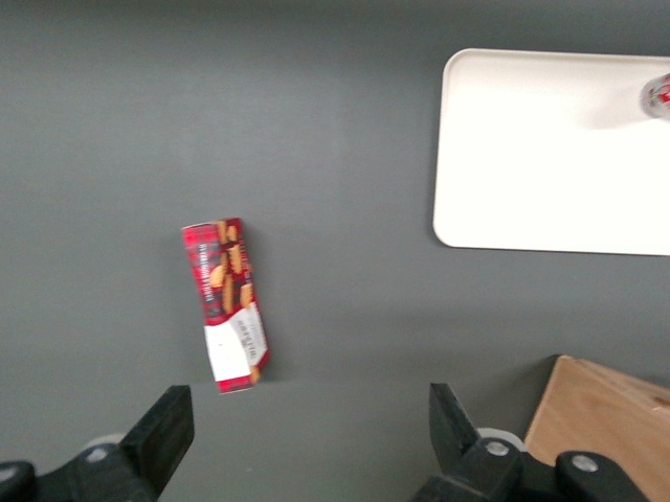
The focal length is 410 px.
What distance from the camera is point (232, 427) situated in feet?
2.01

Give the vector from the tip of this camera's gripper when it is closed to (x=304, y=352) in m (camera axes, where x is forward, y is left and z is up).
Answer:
(0.435, 0.038, -0.090)

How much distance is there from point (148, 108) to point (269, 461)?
546mm

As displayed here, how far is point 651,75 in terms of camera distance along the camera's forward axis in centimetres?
54.6

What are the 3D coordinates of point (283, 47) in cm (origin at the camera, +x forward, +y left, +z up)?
(54.2, 7.3, 28.1)

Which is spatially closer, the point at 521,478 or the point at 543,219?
the point at 521,478

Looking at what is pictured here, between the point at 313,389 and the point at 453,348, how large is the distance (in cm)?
21.7

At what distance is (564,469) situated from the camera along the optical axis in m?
0.09

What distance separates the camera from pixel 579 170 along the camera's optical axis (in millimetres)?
563

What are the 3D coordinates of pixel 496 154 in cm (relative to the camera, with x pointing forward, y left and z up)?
(56.0, -22.0, 14.2)

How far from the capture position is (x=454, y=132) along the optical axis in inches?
21.90

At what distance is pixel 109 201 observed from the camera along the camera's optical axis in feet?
1.86

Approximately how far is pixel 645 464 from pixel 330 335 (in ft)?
1.26

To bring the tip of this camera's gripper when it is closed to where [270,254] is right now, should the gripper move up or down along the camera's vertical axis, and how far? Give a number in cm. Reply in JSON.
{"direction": "up", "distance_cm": 5.5}

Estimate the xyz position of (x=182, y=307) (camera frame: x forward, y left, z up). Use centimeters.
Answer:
(58.9, 22.6, -7.5)

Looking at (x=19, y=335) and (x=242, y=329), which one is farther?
(x=19, y=335)

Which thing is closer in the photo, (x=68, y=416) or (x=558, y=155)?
(x=558, y=155)

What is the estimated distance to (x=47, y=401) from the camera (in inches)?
23.92

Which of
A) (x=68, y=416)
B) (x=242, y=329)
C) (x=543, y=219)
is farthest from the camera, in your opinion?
(x=68, y=416)

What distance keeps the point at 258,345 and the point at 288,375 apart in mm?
77

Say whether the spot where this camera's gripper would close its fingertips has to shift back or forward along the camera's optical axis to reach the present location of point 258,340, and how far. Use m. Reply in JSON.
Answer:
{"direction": "forward", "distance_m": 0.403}

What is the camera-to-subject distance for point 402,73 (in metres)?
0.55

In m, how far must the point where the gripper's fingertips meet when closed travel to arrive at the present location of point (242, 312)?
0.40

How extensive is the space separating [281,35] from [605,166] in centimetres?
48.1

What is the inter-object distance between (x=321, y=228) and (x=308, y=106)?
168mm

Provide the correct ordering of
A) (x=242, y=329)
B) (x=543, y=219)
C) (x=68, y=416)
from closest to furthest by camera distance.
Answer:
(x=242, y=329), (x=543, y=219), (x=68, y=416)

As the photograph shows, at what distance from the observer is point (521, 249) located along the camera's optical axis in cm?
57.9
